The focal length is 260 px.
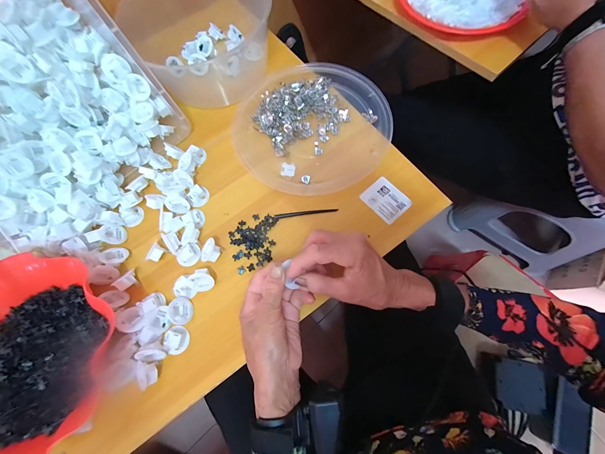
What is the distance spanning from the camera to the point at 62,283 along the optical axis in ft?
1.04

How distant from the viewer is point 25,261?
0.30 m

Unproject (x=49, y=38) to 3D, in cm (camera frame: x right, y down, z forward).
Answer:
(-30.1, -22.5, 30.7)

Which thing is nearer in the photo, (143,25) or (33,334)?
(33,334)

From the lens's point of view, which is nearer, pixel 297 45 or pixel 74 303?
pixel 74 303

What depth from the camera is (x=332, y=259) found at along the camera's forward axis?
0.876ft

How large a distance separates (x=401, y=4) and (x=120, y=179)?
542mm

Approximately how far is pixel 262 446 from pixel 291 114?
0.41 m

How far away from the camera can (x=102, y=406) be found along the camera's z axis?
0.29 m

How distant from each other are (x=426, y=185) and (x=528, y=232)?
63.5cm

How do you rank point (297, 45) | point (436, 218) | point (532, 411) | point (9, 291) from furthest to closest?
point (436, 218)
point (297, 45)
point (532, 411)
point (9, 291)

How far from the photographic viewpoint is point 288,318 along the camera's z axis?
29.8 centimetres

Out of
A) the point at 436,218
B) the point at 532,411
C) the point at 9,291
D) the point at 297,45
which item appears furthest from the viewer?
the point at 436,218

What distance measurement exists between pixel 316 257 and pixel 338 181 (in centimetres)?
14.8

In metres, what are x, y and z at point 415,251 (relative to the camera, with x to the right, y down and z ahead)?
(0.360, 0.079, 0.813)

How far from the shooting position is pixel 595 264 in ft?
1.95

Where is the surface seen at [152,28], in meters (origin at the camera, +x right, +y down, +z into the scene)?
(-0.237, -0.316, 0.409)

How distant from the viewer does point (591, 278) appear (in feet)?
1.89

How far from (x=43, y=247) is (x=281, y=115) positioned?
1.209ft

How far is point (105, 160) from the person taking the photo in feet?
1.18

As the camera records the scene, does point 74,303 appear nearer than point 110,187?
Yes

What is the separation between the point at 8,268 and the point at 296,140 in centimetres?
38.6

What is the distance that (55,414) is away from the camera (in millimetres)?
279
